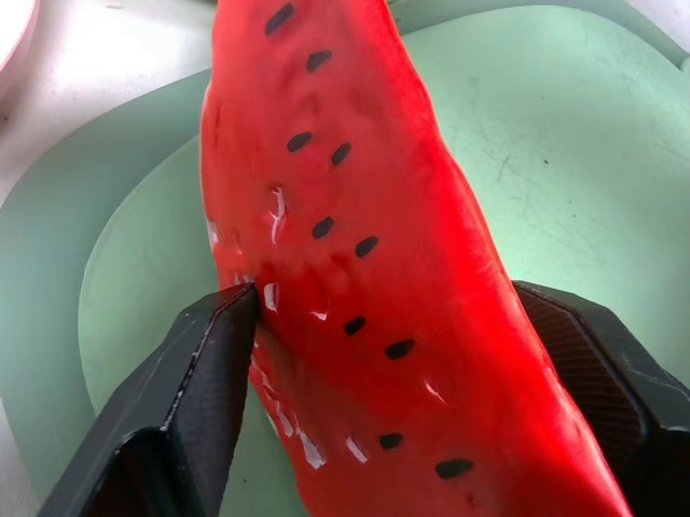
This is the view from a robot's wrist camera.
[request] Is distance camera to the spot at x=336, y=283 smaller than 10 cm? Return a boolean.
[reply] true
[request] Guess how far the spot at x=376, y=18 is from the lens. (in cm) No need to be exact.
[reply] Somewhere near 6 cm.
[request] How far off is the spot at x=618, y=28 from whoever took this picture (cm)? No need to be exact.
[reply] Somewhere near 23 cm.
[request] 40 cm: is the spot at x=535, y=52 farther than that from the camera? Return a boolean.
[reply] false
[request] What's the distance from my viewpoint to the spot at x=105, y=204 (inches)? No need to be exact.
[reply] Roughly 5 in.
